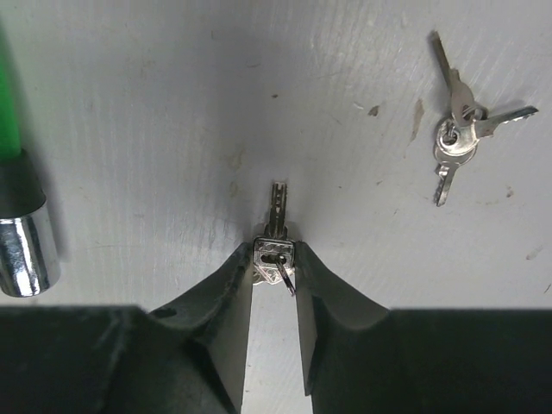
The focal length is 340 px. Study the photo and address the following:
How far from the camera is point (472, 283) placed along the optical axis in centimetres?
16.8

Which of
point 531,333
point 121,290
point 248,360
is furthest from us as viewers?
point 248,360

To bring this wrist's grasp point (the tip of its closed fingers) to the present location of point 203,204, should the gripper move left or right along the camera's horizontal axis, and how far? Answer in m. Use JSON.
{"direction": "left", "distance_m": 0.028}

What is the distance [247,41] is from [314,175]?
5.3 centimetres

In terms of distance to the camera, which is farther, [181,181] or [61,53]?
[181,181]

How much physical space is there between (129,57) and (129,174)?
0.043m

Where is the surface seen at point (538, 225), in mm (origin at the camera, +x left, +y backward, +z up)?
(-117, -149, -7)

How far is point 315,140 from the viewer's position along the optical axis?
0.404 ft

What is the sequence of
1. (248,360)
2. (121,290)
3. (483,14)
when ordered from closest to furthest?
(483,14), (121,290), (248,360)

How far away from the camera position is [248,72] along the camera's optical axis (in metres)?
0.109

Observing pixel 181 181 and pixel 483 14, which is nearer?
pixel 483 14

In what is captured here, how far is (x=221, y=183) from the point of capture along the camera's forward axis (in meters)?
0.132

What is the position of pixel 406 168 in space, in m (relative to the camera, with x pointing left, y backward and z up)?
(-0.051, -0.131, 0.016)

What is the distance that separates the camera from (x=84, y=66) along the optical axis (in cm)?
10.7

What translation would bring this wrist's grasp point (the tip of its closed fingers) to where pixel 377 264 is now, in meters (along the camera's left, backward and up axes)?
(-0.049, -0.009, -0.008)

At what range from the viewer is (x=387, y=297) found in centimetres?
17.2

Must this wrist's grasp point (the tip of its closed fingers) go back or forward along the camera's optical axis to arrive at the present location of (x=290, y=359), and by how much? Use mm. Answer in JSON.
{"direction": "forward", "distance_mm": 50}

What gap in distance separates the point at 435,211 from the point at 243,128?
88 mm

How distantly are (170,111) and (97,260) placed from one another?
0.081m

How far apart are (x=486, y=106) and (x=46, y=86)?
0.151 m

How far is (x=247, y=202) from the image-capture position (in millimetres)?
137

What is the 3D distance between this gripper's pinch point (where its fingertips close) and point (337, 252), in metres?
0.029

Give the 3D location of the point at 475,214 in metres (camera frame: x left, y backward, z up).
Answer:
(-0.086, -0.144, -0.002)

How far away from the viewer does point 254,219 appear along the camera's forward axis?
0.465ft

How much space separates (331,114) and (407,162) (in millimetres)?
37

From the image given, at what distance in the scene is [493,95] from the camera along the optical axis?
0.116 meters

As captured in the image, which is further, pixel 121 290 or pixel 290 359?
pixel 290 359
